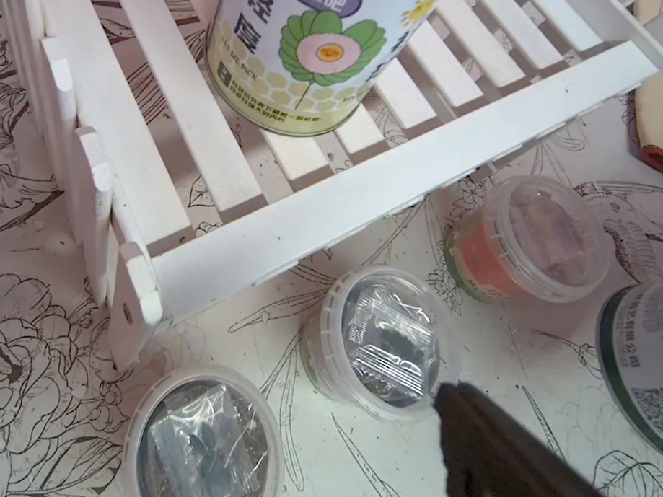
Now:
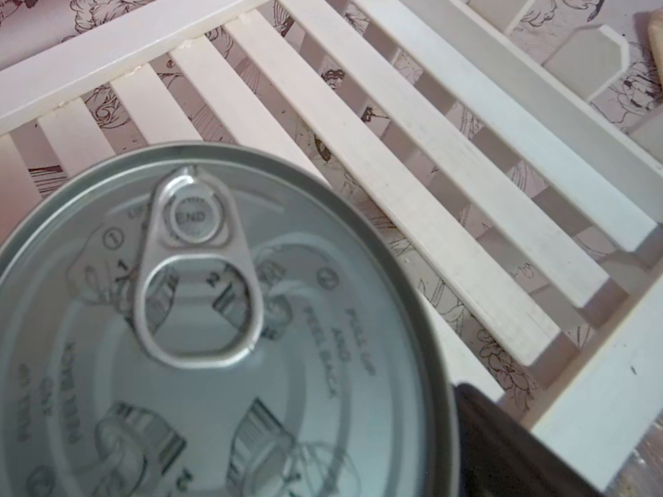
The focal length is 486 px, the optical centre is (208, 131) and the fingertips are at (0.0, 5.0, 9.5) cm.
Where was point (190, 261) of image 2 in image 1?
out of view
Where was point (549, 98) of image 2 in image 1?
out of view
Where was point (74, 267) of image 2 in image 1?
out of view
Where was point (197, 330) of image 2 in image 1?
out of view
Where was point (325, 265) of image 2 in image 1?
out of view
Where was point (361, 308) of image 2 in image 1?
out of view
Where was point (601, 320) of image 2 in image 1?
[551, 75]
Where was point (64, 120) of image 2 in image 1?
out of view
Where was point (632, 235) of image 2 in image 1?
[585, 43]
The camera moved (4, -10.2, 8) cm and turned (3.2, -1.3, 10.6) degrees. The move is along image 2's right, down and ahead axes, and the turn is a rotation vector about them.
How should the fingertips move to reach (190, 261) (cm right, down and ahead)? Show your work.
In image 1: out of view, so can't triangulate
Estimated depth ≈ 8.0 cm
Right of the camera = (x − centre x) × depth ÷ focal length = (190 − 208) × 8.0 ÷ 486 = -0.3 cm
Down from the camera = (y − centre y) × depth ÷ focal length = (261 − 131) × 8.0 ÷ 486 = 2.1 cm
Offset = (right, down, depth) − fingertips = (-0.3, 2.1, 8.0) − (0.0, 5.0, 9.5) = (-0.3, -2.9, -1.5) cm
Between the fingers? no
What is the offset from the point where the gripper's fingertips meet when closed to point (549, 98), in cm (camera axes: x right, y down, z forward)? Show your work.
In image 1: out of view, so can't triangulate
Estimated depth ≈ 19.0 cm
Right of the camera = (x − centre x) × depth ÷ focal length = (549 − 208) × 19.0 ÷ 486 = 13.3 cm
Down from the camera = (y − centre y) × depth ÷ focal length = (98 − 131) × 19.0 ÷ 486 = -1.3 cm
Offset = (right, down, depth) − fingertips = (13.3, -1.3, 19.0) − (0.0, 5.0, 9.5) = (13.3, -6.3, 9.5) cm
Between the fingers? no
